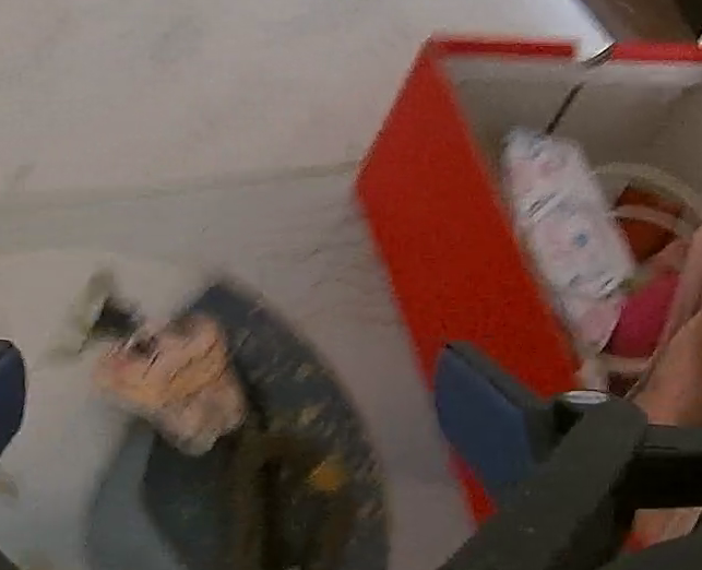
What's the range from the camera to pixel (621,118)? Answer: Roughly 43.8 cm from the viewpoint.
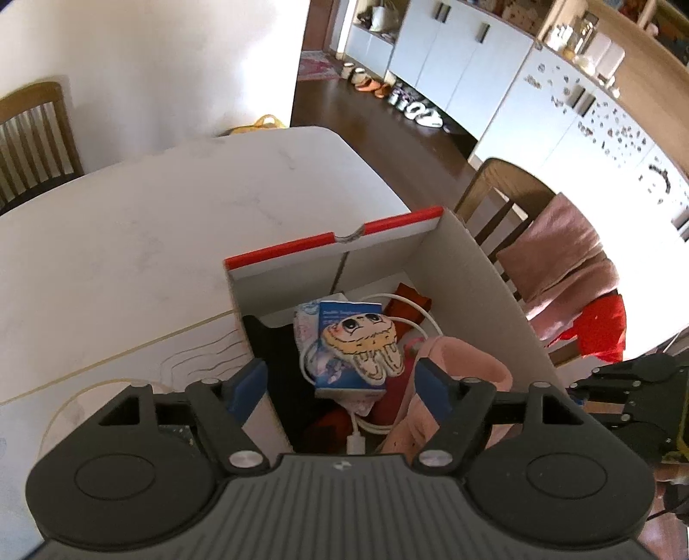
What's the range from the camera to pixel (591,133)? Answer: Roughly 108.3 cm from the viewpoint.
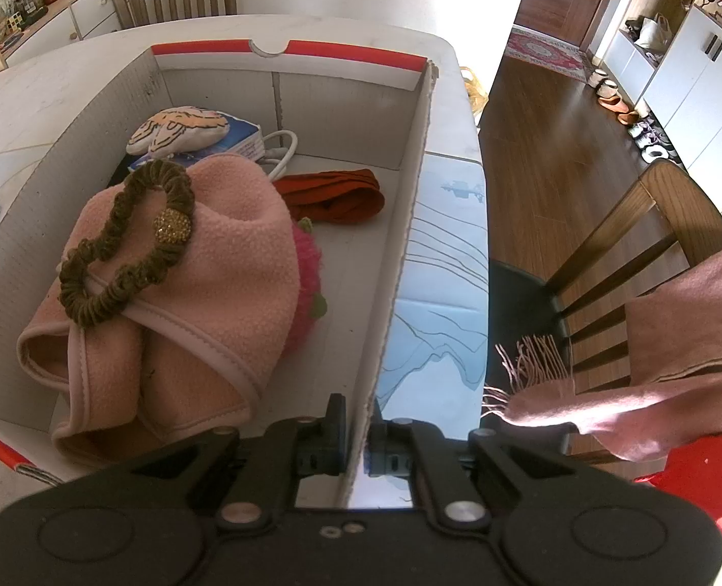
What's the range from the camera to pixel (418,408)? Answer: Roughly 21.4 cm from the viewpoint.
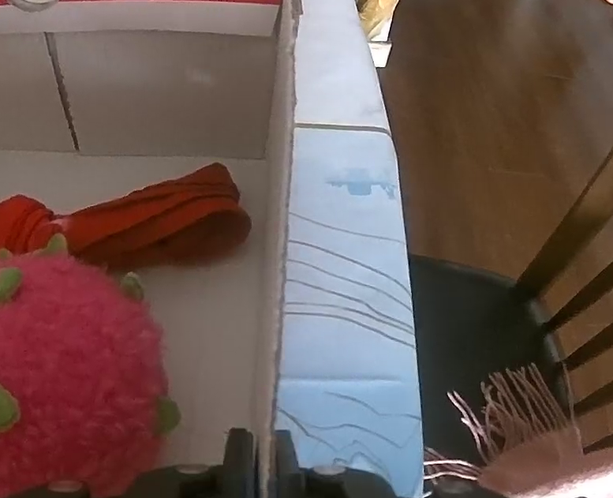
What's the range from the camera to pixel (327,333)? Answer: Roughly 25.5 cm from the viewpoint.
